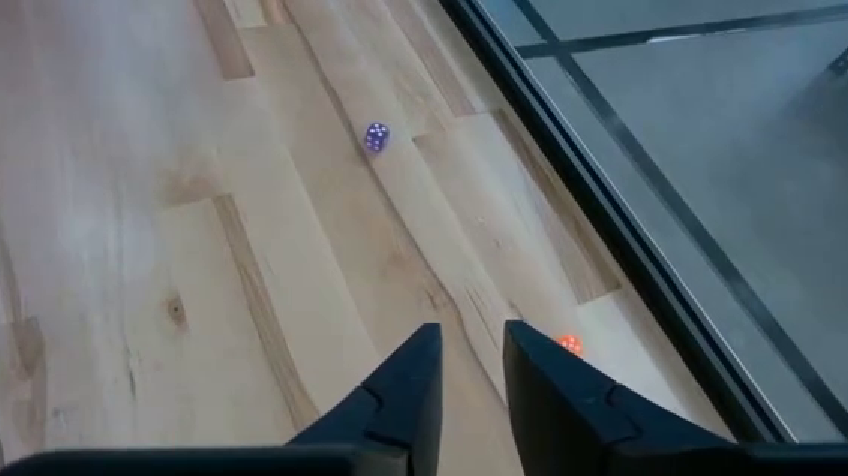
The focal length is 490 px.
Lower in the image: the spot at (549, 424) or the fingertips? The spot at (549, 424).
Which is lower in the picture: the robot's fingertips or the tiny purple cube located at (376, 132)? The robot's fingertips.
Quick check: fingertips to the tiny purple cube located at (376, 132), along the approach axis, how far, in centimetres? 25.3 centimetres.
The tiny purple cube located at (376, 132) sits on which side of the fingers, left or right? Left.
